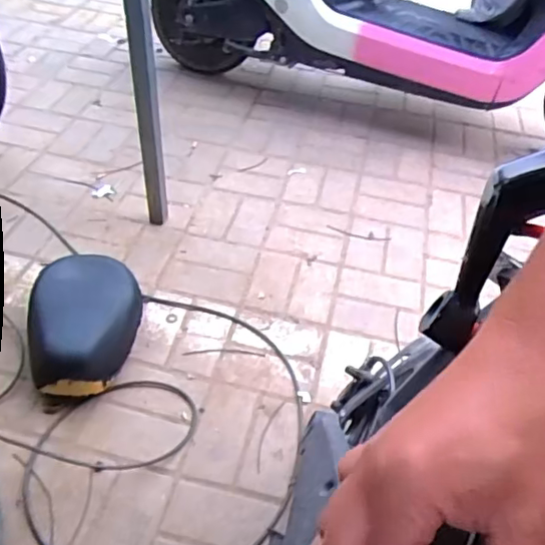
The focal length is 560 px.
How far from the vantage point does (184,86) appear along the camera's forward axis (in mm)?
1834

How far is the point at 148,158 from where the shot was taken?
127.1cm

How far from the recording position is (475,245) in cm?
34.3

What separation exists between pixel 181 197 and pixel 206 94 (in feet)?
1.81

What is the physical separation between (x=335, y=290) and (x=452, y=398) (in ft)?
3.49

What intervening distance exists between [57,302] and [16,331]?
118mm

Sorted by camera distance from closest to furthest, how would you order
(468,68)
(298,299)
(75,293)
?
(75,293) < (298,299) < (468,68)

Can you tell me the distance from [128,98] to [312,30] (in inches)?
24.06

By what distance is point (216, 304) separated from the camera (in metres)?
1.22

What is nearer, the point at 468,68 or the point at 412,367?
the point at 412,367

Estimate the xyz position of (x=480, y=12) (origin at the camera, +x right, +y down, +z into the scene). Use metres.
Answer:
(0.586, -0.733, 1.572)

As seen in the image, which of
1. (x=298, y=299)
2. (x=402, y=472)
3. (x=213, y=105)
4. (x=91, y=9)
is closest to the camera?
(x=402, y=472)

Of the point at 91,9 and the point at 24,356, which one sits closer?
the point at 24,356

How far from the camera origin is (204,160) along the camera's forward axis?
5.215 feet

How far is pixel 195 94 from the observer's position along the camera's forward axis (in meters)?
1.82

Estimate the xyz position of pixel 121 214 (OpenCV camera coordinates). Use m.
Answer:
(-0.377, -0.144, 1.392)

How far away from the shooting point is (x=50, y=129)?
1624 millimetres

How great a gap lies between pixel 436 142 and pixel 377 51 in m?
0.36

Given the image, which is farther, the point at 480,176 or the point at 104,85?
the point at 104,85

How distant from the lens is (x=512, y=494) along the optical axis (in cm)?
19.3

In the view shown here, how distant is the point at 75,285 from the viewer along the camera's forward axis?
108.2 cm

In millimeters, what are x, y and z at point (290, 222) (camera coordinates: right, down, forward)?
(45, -128, 1438)

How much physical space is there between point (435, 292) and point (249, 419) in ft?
1.79
